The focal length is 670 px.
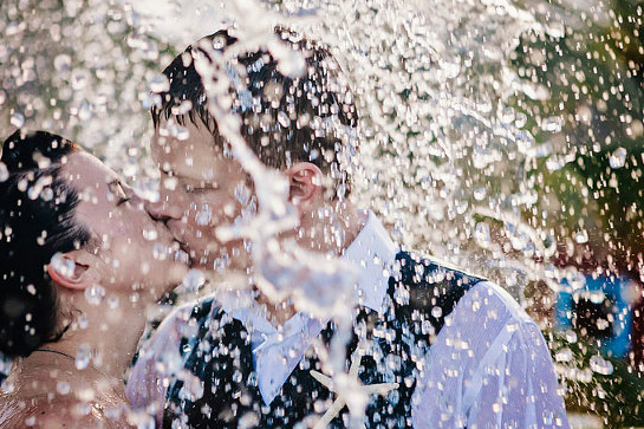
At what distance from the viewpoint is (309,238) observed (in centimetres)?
189

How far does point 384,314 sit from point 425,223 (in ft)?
7.87

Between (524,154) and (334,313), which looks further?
(524,154)

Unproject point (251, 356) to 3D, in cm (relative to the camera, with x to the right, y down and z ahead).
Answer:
(-20, 39, 184)

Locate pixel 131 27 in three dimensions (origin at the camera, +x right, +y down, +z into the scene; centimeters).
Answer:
(-108, -106, 378)

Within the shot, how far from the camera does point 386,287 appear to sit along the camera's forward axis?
1.68 m

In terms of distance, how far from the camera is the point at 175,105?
1807mm

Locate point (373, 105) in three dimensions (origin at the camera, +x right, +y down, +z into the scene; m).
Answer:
(0.28, -0.58, 3.58)

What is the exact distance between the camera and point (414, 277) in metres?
1.68

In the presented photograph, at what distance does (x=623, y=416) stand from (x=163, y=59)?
320 centimetres

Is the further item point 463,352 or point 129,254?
point 129,254

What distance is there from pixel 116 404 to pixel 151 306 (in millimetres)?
441

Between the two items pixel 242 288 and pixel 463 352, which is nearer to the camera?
pixel 463 352

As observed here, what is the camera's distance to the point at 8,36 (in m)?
3.59

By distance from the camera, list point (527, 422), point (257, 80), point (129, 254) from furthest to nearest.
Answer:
point (129, 254)
point (257, 80)
point (527, 422)

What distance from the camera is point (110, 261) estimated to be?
2.19 metres

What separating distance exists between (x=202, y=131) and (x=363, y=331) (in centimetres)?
69

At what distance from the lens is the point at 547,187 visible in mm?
3646

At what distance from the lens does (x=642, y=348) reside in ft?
11.7

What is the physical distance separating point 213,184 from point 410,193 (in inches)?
91.2

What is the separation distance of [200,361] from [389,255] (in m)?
0.63

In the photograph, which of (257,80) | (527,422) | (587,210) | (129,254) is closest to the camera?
(527,422)

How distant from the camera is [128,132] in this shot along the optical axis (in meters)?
3.65
